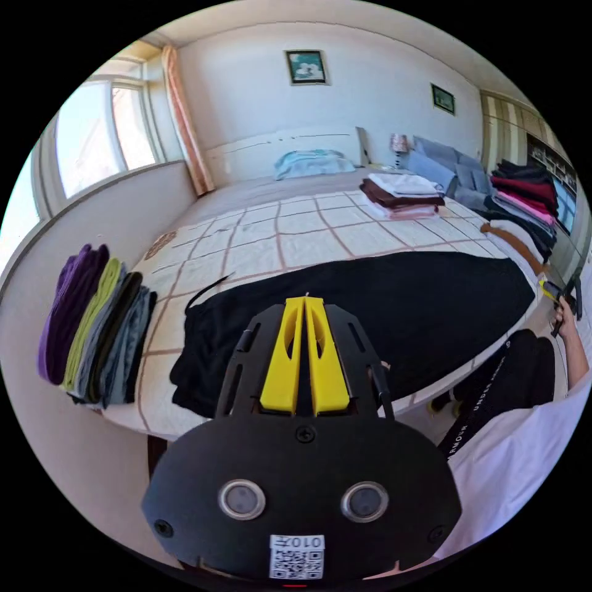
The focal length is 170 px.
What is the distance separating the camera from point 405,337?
26.9 centimetres

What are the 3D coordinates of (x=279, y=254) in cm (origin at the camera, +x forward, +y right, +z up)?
(51.0, -5.9, 14.2)

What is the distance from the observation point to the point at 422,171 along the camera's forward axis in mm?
1442

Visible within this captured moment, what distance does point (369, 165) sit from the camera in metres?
1.628

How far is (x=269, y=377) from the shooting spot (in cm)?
7.1

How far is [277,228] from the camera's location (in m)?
0.635

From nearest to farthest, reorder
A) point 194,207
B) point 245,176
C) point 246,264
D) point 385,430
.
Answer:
1. point 385,430
2. point 246,264
3. point 194,207
4. point 245,176

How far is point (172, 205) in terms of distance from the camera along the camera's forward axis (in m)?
1.095

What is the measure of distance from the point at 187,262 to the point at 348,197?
0.855 meters

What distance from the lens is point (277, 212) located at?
0.764 metres

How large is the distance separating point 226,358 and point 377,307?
291 millimetres

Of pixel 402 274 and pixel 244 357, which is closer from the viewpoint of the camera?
pixel 244 357

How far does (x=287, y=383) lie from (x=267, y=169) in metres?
2.202

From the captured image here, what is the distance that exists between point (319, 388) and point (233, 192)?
1.738 m

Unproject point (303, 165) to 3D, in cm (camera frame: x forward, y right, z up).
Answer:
(138.2, 4.4, 133.2)

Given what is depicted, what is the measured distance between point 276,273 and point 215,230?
20.40 inches

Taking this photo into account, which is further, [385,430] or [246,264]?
[246,264]

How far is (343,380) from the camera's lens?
0.226ft

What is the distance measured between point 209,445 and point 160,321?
1.709ft

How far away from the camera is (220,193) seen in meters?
1.380

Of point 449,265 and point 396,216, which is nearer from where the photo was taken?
point 449,265

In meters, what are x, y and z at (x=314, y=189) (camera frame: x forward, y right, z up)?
(0.992, 0.102, 0.735)

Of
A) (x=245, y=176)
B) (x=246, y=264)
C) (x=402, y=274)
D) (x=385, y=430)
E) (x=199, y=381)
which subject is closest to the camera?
(x=385, y=430)
